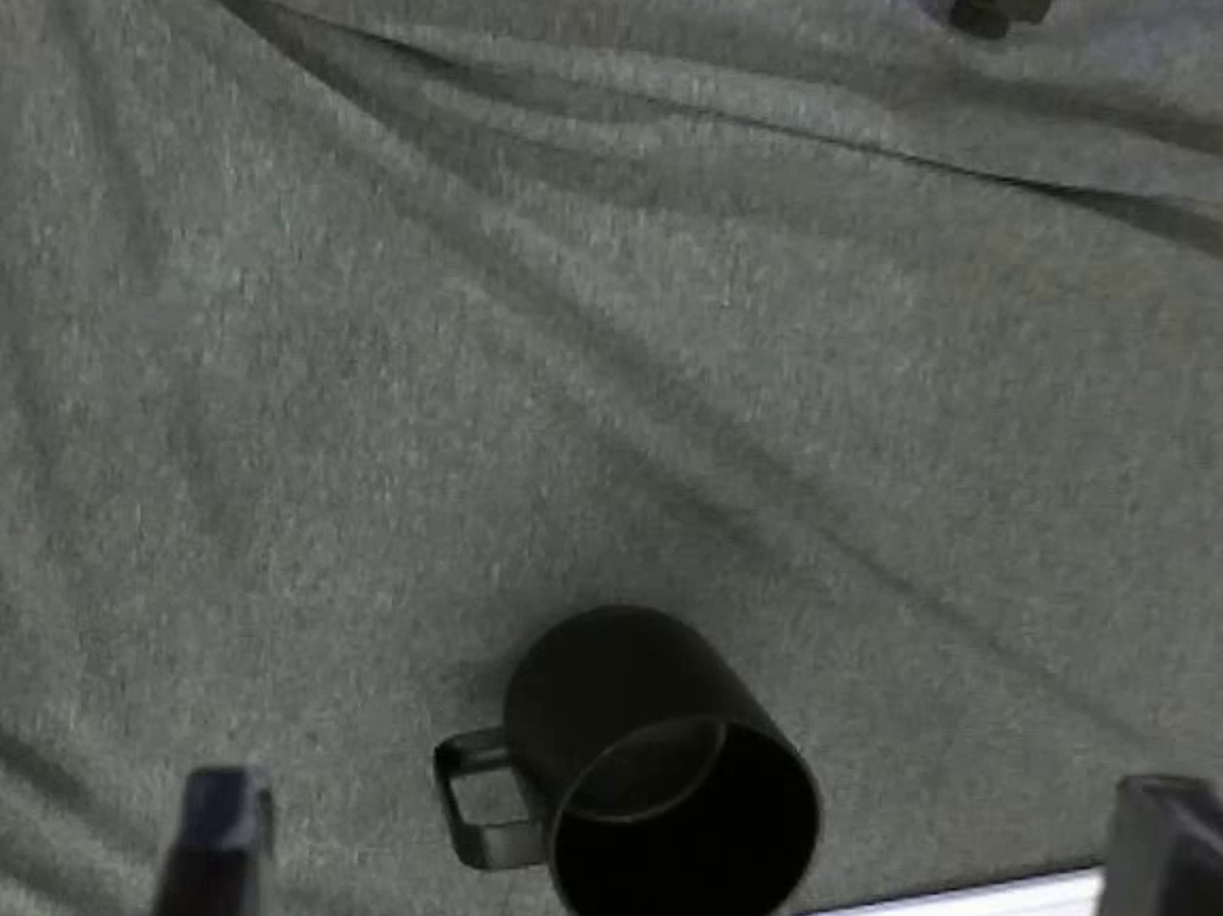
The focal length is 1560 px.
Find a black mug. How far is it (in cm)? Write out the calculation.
Location: (670, 780)
Endpoints: (554, 885), (742, 684)
Apparent size = √((742 - 554)² + (885 - 684)²) = 275 px
Real size ≈ 8.7 cm
Distance from the camera = focal length · real size / apparent size = 1560 · 8.7 / 275 = 49.4 cm
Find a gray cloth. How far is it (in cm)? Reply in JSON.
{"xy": [461, 265], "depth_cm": 48.6}
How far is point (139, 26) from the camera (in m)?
0.448
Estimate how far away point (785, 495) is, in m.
0.529
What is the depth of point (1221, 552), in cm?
55.5
